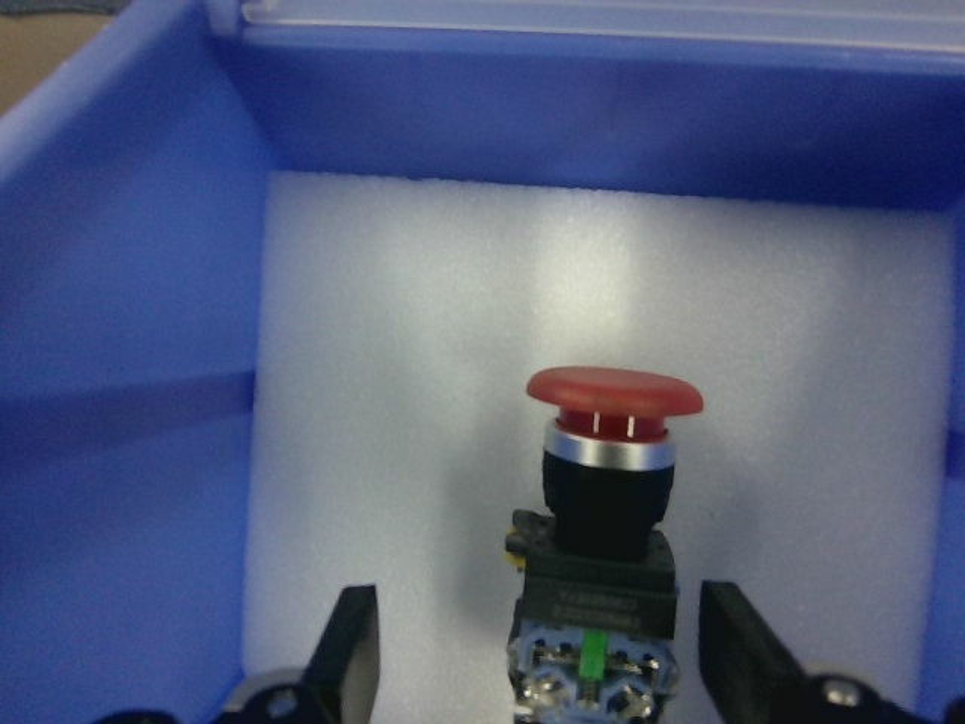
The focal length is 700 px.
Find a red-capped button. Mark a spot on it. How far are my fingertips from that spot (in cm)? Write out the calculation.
Where the fingertips would meet: at (537, 614), depth ≈ 16.0 cm
Red-capped button: at (605, 403), depth ≈ 14.7 cm
Ahead = object depth - fingertip depth = 14.7 - 16.0 = -1.3 cm
Right of the fingertips ≈ 1.3 cm
Down from the fingertips ≈ -4.9 cm
Total distance = sqrt(ahead^2 + right^2 + down^2) = sqrt((-1.3)^2 + 1.3^2 + (-4.9)^2) = 5.2 cm
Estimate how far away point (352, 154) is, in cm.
17.5
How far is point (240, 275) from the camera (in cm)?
17.1
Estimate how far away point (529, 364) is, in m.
0.180
